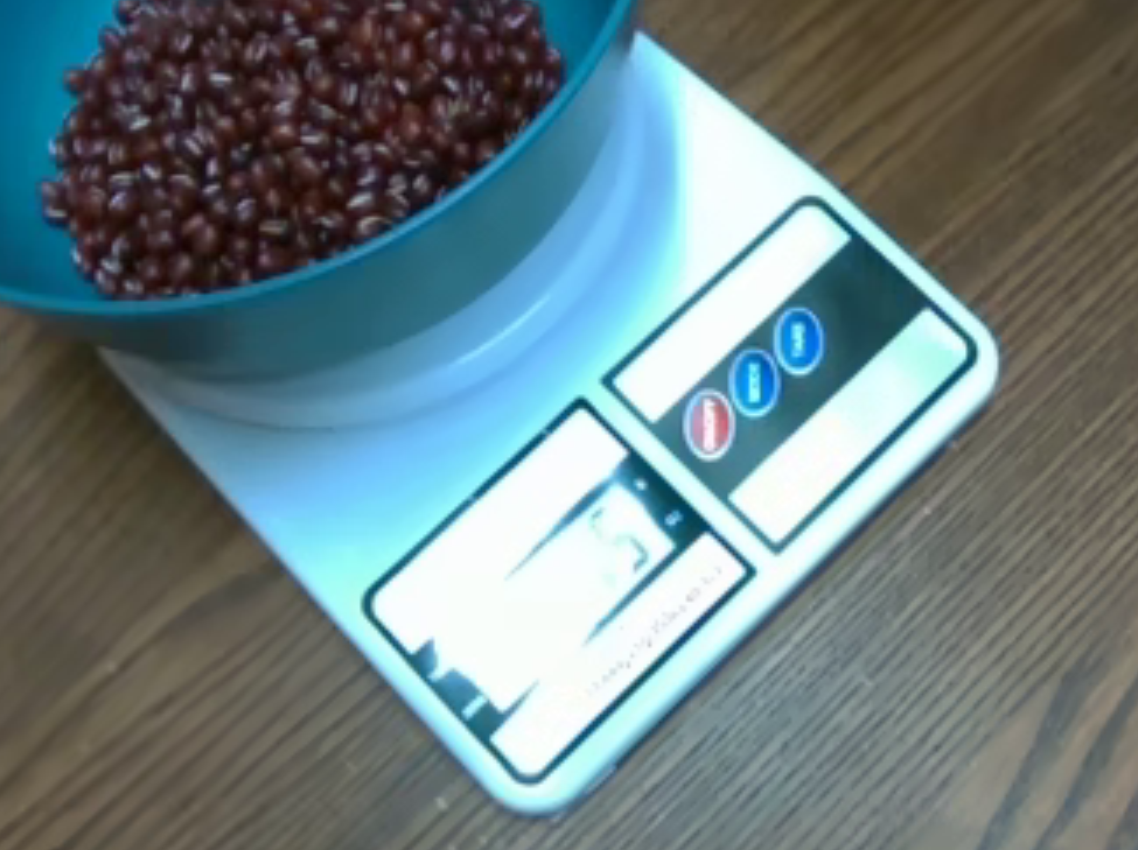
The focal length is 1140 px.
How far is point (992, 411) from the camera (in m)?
0.270
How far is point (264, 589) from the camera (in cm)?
27.3
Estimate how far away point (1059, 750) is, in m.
0.245
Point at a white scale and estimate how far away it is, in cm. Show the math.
Location: (551, 494)
Edge pixels: (319, 601), (805, 163)
Apparent size = √((805 - 319)² + (601 - 163)²) = 654 px
True size ≈ 15.1 cm
Distance = focal length · true size / apparent size = 1140 · 15.1 / 654 = 26.3 cm
